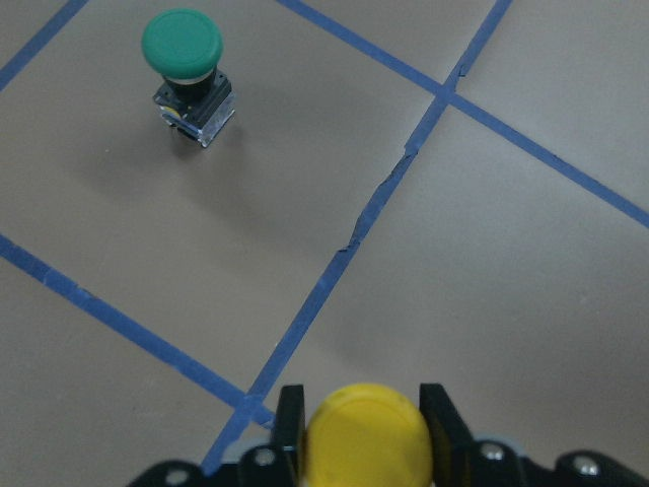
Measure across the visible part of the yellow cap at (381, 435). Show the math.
Actual size ≈ 3.5 cm
Edges: (306, 435), (428, 435)
Size in the image = 428 − 306 = 122 px
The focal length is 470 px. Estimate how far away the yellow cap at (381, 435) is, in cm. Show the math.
Depth = focal length × actual size ÷ size in the image = 470 × 3.5 ÷ 122 = 13.5 cm
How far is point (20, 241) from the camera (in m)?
0.268
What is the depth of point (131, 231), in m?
0.279
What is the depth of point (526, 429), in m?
0.286
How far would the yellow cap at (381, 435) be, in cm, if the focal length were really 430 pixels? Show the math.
Depth = focal length × actual size ÷ size in the image = 430 × 3.5 ÷ 122 = 12.3 cm
